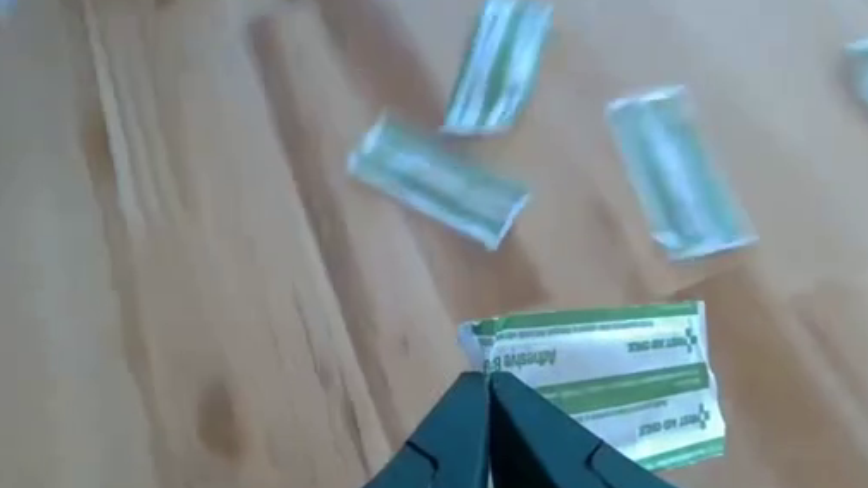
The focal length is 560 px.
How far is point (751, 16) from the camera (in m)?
0.28
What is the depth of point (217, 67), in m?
0.31
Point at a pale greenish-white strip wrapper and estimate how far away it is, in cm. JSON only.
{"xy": [495, 79], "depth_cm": 28.3}
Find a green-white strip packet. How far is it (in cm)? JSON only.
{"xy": [470, 200], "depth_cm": 26.0}
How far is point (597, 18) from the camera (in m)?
0.29
